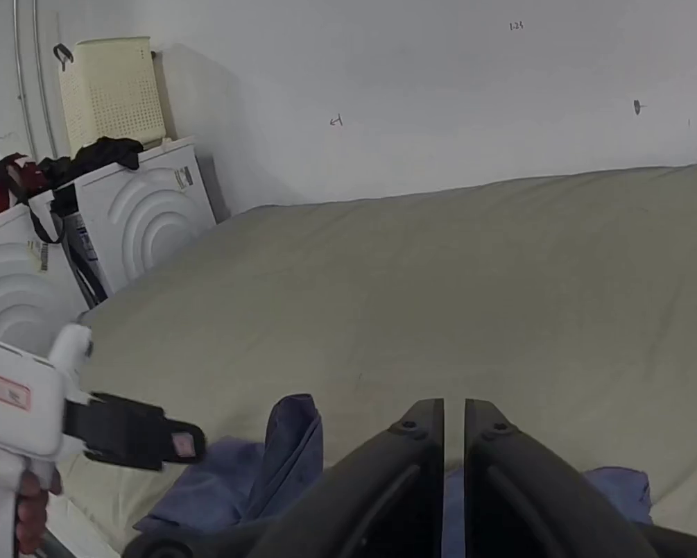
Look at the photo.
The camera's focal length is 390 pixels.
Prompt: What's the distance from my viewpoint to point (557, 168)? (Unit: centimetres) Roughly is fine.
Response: 104 centimetres.

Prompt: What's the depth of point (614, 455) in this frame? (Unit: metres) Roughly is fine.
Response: Roughly 0.26 metres from the viewpoint.

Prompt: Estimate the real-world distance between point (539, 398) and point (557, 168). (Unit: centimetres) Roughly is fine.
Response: Straight line: 95 centimetres.

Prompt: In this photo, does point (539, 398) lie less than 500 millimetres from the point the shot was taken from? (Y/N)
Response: Y

